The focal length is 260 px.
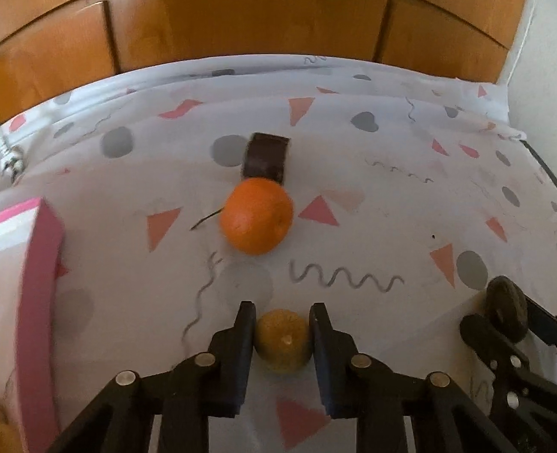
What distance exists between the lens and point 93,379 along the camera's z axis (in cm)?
9.0

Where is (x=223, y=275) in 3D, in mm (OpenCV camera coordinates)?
(-30, 26, 138)

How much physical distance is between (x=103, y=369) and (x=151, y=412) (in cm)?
6.0

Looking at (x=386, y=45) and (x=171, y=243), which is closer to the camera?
(x=171, y=243)

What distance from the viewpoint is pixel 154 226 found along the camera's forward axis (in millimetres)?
152

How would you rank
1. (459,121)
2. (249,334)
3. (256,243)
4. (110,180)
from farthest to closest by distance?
(459,121), (110,180), (256,243), (249,334)

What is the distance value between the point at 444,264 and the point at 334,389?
5.16 inches

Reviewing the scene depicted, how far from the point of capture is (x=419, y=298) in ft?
0.445

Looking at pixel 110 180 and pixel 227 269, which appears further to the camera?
pixel 110 180

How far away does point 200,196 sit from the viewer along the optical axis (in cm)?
17.0

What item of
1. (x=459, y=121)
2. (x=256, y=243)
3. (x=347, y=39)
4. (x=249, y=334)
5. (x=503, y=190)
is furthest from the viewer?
(x=347, y=39)

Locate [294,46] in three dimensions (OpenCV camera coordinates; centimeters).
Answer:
(2.1, -25.5, 31.0)

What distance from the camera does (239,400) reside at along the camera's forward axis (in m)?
0.065

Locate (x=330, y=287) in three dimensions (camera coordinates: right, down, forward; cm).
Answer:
(2.9, 3.3, 13.9)

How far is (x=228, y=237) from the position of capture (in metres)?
0.134

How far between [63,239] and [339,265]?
0.184m

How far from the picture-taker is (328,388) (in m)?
0.068

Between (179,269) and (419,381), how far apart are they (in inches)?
4.93

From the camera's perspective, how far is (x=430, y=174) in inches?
8.29

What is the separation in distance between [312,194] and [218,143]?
87mm

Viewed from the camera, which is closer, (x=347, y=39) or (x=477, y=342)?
(x=477, y=342)

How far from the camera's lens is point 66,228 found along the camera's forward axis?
142 millimetres

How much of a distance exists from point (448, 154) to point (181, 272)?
0.926 ft
